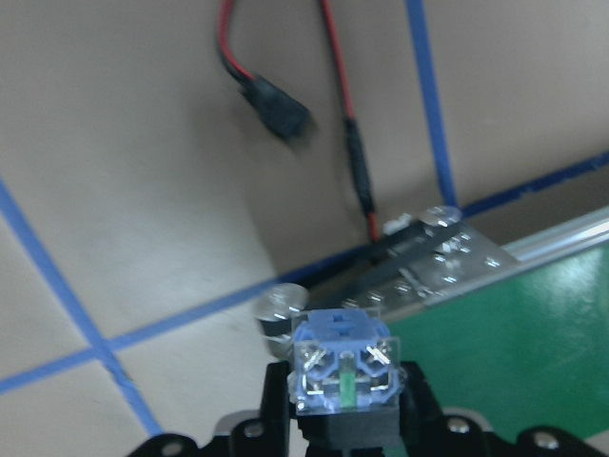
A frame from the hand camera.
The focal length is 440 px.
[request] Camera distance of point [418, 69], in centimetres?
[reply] 25.1 centimetres or so.
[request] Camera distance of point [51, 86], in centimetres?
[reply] 21.9 centimetres or so.
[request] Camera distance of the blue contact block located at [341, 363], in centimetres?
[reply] 13.5 centimetres or so.
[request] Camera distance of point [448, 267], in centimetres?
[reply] 24.2 centimetres or so.
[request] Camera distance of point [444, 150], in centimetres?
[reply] 27.2 centimetres or so.
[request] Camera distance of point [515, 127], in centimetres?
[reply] 27.6 centimetres or so.
